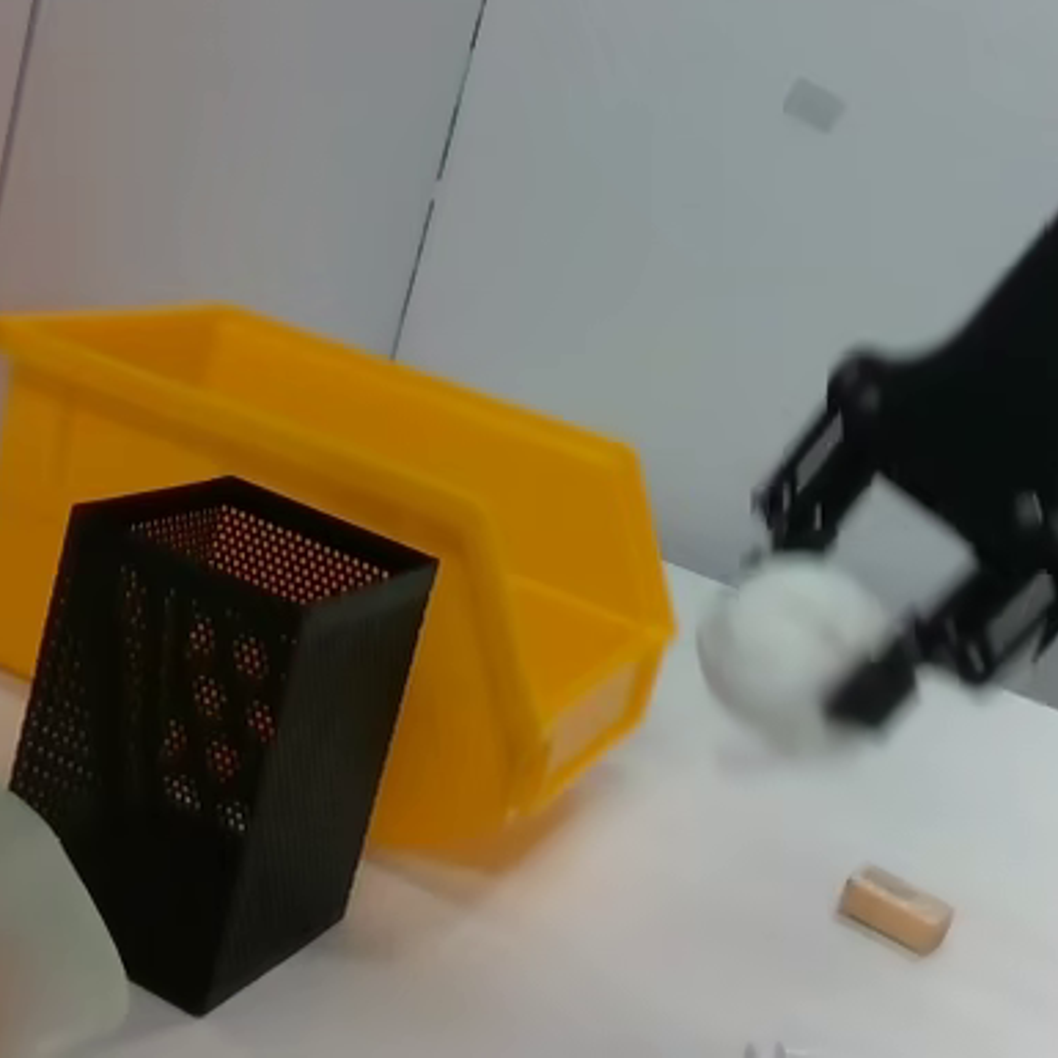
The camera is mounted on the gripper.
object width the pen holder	0.10 m
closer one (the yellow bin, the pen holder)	the pen holder
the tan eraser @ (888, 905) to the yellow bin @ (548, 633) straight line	0.15 m
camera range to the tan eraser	0.56 m
